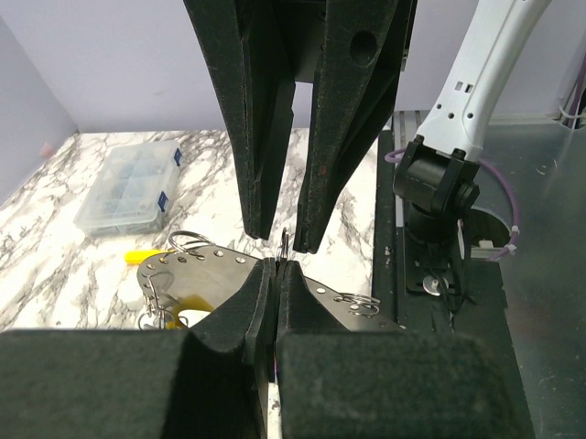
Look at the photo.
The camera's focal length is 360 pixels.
Which is farther out, the surface at (527, 343) or the surface at (229, 330)?
the surface at (527, 343)
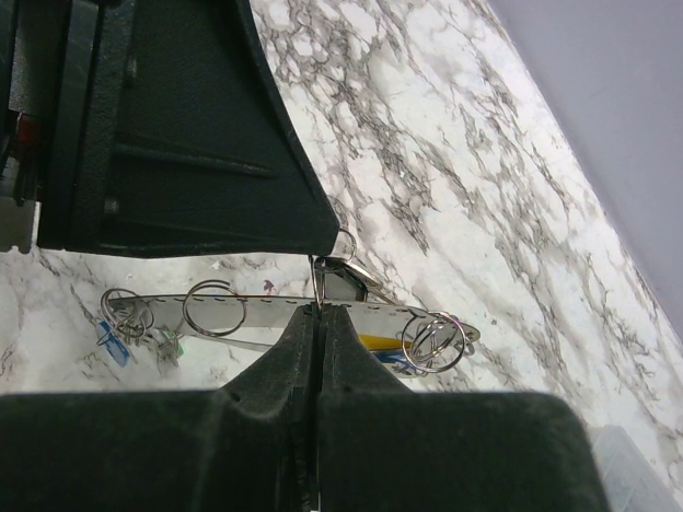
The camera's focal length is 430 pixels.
Which is farther out, the surface at (453, 85) or the surface at (307, 339)?
the surface at (453, 85)
